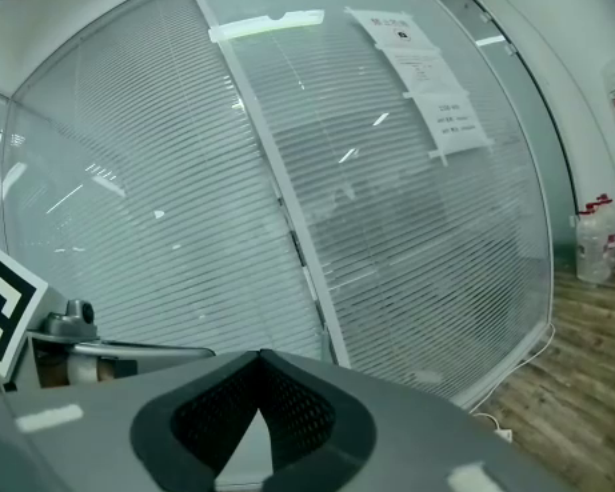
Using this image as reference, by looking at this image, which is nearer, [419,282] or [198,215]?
[198,215]

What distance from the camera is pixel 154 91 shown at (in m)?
0.448

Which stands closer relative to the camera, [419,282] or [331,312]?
[331,312]

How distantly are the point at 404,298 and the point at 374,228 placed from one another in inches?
9.42

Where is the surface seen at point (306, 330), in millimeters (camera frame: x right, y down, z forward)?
(2, 246, 569)

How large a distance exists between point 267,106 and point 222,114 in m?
0.137

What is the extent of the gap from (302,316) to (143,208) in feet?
1.874

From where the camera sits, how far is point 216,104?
1.633ft

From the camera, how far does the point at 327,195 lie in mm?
558

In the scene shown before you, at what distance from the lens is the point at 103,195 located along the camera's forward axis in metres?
0.426

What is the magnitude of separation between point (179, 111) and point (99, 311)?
71.9 cm

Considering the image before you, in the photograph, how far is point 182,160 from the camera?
0.482 metres

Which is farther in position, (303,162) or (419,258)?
(419,258)

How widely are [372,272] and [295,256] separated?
0.231 m

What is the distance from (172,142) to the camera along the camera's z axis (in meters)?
0.474

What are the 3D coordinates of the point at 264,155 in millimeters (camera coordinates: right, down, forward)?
(-112, -257, 531)

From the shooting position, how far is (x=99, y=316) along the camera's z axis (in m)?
0.425

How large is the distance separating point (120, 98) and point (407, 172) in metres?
0.994

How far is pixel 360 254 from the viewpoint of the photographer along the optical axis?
58.1 centimetres

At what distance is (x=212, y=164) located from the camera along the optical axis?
50.2cm

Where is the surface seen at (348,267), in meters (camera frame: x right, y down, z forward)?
(0.118, 0.059, 0.576)
